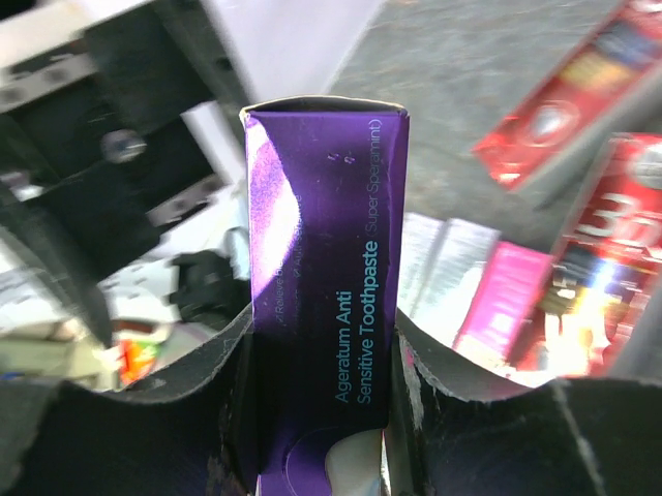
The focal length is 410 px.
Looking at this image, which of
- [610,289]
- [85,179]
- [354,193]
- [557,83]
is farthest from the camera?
[557,83]

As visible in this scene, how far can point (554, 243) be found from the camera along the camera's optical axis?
0.296 meters

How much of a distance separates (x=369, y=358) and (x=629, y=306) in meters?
0.195

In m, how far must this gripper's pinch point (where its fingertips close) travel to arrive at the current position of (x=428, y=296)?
0.198

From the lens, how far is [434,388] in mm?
66

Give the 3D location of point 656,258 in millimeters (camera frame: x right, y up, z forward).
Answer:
(177, -5, 216)

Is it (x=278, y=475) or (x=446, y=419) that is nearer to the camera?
(x=446, y=419)

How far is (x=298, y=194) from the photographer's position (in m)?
0.096

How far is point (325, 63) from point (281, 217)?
63.7cm

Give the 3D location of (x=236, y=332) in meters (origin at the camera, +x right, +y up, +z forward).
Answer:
(-0.024, -0.022, 0.105)

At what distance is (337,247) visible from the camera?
3.86 inches

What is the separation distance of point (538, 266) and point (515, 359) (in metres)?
0.064

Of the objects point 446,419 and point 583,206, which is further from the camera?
point 583,206

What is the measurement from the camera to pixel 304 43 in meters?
0.631

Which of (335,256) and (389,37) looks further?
(389,37)

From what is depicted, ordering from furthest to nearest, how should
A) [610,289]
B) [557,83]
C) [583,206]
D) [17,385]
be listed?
1. [557,83]
2. [583,206]
3. [610,289]
4. [17,385]

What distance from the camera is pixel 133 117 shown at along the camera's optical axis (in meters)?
0.193

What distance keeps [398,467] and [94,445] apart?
0.224 ft

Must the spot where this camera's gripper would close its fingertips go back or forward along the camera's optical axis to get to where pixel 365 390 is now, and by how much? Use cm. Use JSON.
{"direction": "back", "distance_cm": 4.6}

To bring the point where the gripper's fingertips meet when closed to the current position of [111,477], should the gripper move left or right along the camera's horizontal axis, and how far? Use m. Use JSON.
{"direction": "left", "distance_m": 0.020}

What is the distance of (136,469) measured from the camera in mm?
46

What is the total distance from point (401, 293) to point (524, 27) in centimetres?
26.6

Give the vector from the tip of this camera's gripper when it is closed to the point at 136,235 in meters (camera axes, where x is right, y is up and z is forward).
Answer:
(-0.097, 0.028, 0.056)

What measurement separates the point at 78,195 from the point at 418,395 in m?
0.187

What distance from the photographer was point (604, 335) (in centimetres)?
22.5

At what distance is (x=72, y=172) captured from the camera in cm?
19.6

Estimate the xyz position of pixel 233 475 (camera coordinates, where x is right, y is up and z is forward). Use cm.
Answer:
(-1.9, -4.4, 7.7)
